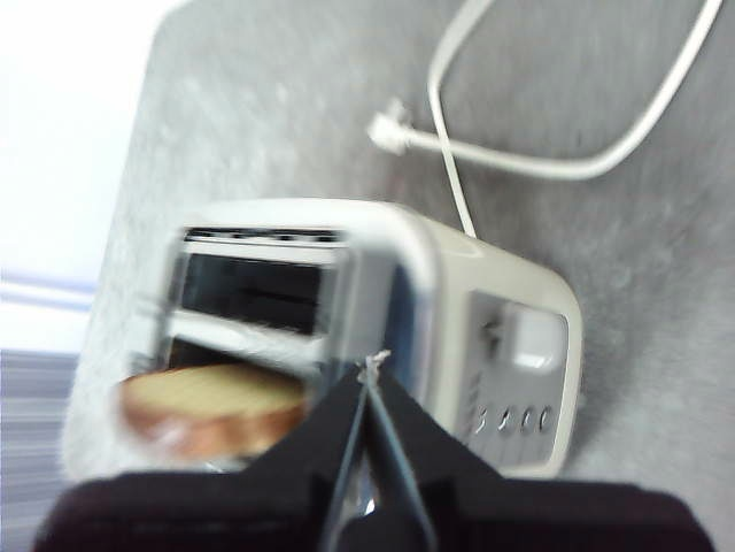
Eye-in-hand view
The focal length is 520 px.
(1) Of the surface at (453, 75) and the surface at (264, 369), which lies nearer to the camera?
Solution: the surface at (264, 369)
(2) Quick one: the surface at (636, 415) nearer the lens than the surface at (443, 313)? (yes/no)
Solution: no
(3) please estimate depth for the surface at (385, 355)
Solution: 22.0 cm
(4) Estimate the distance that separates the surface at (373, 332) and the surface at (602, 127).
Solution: 24.4 cm
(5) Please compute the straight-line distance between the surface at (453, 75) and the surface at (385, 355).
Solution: 32.2 cm
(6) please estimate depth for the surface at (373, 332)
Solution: 22.5 cm
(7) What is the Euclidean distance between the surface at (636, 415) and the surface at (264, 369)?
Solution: 22.4 cm
